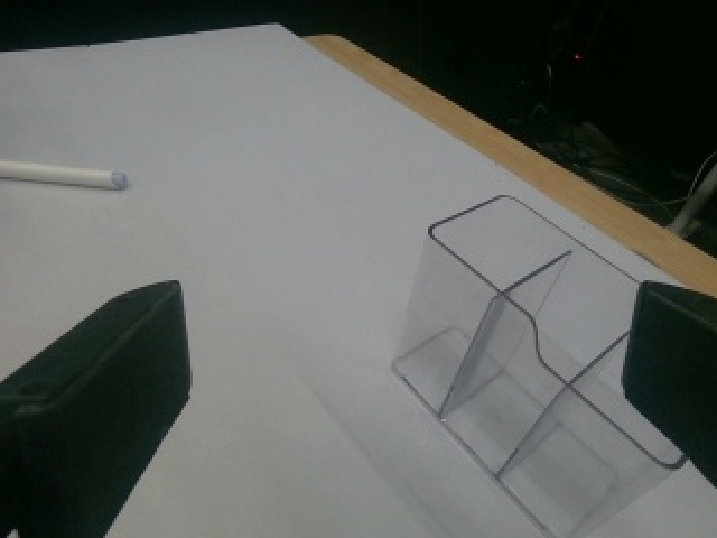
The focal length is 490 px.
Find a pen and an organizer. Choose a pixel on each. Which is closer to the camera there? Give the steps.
Pen: pixel (19, 169), depth ≈ 35.5 cm
Organizer: pixel (518, 359), depth ≈ 19.7 cm
Compare the depths: 19.7 < 35.5
Answer: organizer
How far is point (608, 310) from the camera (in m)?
0.227
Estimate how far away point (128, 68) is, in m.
0.527
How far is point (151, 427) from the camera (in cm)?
7.5
